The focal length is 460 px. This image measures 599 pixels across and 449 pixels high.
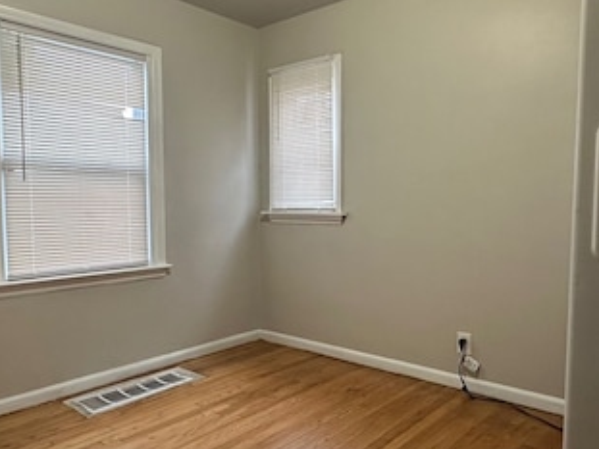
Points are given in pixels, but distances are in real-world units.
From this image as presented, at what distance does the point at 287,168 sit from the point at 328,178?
42 cm

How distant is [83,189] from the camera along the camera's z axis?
284 cm

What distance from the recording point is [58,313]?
2.71 metres

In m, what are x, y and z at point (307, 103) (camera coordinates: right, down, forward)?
(0.06, -0.91, 3.50)

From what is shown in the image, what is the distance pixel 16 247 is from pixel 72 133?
0.73 metres

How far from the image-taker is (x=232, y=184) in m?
3.64

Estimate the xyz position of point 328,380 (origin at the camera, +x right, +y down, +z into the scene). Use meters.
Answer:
(0.19, 1.02, 3.00)

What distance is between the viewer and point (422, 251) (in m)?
2.93

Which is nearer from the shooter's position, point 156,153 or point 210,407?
point 210,407

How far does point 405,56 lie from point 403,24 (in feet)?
0.69

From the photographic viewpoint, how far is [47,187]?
268 centimetres

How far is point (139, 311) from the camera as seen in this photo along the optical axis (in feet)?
10.2

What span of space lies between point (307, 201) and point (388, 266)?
0.83m

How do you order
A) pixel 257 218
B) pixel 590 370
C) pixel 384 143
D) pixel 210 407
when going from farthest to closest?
pixel 257 218 > pixel 384 143 > pixel 210 407 > pixel 590 370

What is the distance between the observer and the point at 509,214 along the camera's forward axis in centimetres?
257

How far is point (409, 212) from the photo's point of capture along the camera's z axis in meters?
2.97

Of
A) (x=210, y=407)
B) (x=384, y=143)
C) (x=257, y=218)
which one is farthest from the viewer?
(x=257, y=218)

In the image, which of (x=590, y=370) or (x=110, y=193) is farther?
(x=110, y=193)

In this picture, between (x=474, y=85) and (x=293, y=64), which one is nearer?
(x=474, y=85)

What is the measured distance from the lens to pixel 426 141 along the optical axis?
2875mm

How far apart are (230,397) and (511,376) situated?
1.62 metres

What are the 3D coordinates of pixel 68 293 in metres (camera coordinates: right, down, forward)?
(-1.38, 0.42, 2.76)

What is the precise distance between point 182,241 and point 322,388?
141 centimetres
